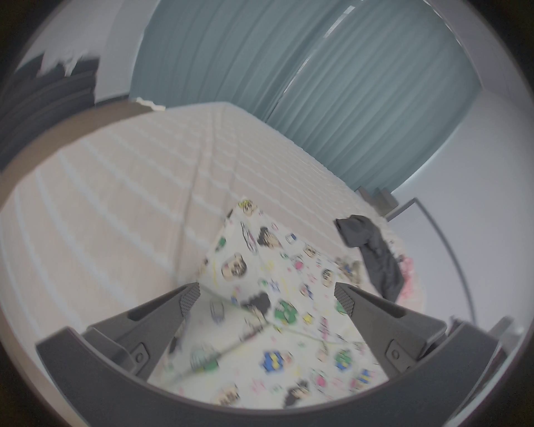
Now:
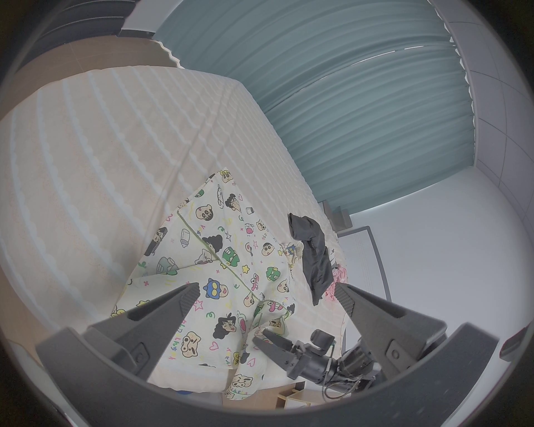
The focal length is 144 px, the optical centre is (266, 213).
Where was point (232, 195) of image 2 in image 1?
[263, 229]
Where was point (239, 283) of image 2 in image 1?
[304, 339]
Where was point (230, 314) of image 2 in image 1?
[301, 381]
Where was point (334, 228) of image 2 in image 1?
[381, 213]
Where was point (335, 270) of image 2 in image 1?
[400, 264]
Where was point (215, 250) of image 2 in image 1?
[262, 313]
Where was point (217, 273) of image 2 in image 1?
[274, 341]
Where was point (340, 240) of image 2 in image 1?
[391, 224]
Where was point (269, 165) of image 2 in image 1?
[292, 173]
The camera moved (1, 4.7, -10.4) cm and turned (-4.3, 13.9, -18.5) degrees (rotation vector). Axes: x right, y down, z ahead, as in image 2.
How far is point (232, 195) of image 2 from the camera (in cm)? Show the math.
Same point in image 1: (263, 229)
Lens distortion: small
Corrected for the turn = (263, 229) rotated by (4.3, -13.9, 18.5) degrees = (224, 211)
Disparity in y = 211 - 195 = 16 px
Pixels from centre = 211 - 213 = -2 px
Depth = (focal length * move down - pixels from centre * move ahead) / disparity = (144 * 4.7 - (-2) * (-10.4)) / 16 = (676.8 - 20.8) / 16 = 656 / 16 = 41.0 cm
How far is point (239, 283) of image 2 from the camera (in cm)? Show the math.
Same point in image 1: (304, 339)
Lens distortion: too large to triangulate
Depth by eye: about 33.0 cm
